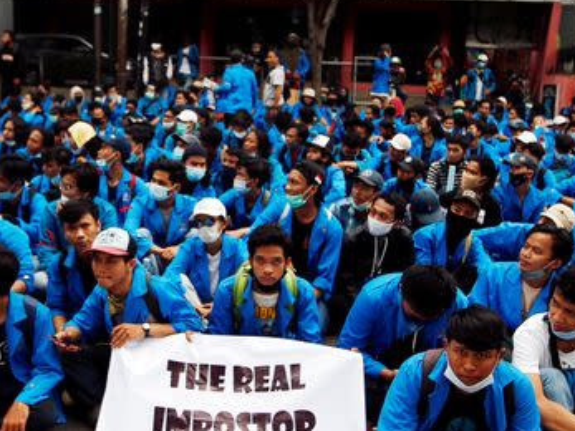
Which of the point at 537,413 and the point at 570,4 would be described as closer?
the point at 537,413

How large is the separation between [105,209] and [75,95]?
8.08 m

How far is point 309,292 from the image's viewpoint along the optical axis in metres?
4.42

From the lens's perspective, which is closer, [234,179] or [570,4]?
[234,179]

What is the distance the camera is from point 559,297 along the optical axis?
359 cm

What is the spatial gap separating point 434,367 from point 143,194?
3786 mm

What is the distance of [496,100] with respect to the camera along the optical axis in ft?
53.4

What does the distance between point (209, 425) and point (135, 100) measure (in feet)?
42.3

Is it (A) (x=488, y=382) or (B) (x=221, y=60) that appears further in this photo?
(B) (x=221, y=60)

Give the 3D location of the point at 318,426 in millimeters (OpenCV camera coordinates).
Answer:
(164, 1132, 3774)

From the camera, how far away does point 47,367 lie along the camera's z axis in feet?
13.2

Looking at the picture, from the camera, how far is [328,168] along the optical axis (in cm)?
867

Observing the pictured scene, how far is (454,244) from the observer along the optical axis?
5645 mm

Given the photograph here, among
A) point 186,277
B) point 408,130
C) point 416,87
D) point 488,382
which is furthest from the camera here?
point 416,87

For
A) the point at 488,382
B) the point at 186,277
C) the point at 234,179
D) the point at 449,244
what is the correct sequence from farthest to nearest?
the point at 234,179 > the point at 449,244 > the point at 186,277 > the point at 488,382

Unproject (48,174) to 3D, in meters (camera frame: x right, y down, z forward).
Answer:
(-2.42, -0.41, 7.00)

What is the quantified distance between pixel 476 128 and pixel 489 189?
11.6ft

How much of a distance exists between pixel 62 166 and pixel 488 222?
4233 millimetres

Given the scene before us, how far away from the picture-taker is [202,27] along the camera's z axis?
91.3ft

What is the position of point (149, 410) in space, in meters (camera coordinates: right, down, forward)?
(-0.76, 1.06, 3.81)

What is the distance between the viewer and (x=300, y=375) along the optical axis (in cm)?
390

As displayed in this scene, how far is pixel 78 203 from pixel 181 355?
133cm

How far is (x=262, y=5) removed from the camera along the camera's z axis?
27.4 meters
